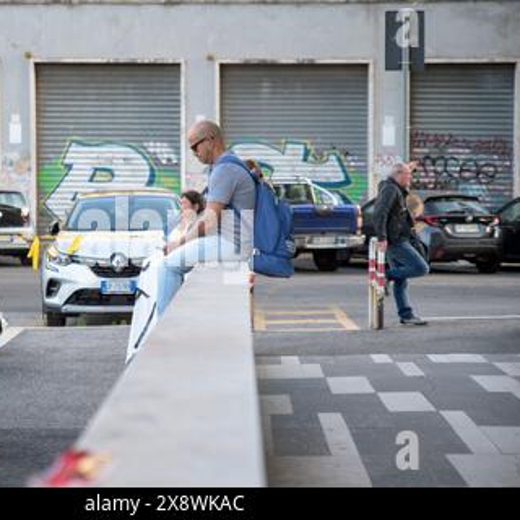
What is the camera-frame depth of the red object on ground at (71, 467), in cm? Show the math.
Opposite edges: (26, 484), (107, 457)
True size parallel to the image plane ≈ 18.1 cm
Apparent size = √((107 − 26)² + (484 − 457)²) = 85 px
Focal length ≈ 1280 px
Distance = focal length × true size / apparent size = 1280 × 18.1 / 85 = 272.6 cm
